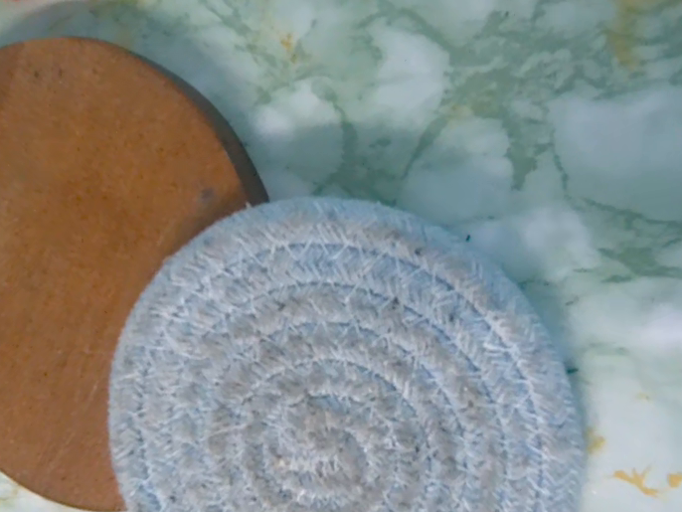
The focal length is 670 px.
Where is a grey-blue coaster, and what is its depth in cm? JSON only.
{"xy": [341, 429], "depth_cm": 14.9}
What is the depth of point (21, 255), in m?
0.167
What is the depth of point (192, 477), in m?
0.158
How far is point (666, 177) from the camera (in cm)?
13.1
